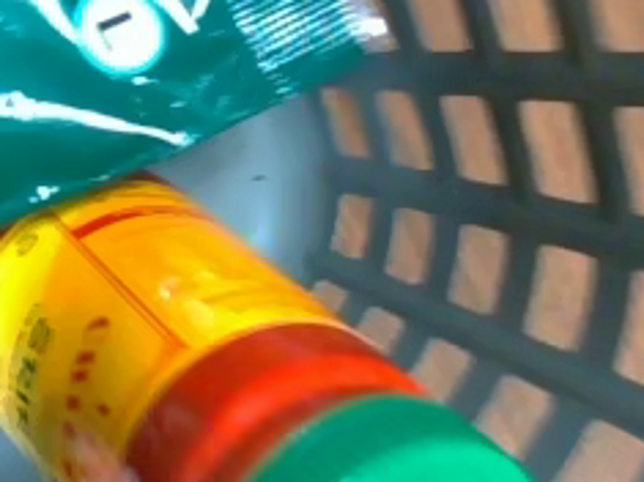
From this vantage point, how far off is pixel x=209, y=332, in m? It's about 0.116 m away.
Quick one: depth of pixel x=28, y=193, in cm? It's roughly 13.9 cm from the lens.
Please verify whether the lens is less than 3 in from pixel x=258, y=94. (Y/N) N
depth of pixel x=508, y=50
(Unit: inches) 6.6 in, roughly.
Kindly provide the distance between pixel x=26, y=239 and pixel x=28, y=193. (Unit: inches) Around 0.4 in, point to point.
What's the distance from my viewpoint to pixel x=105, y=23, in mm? I'd say 145 mm.
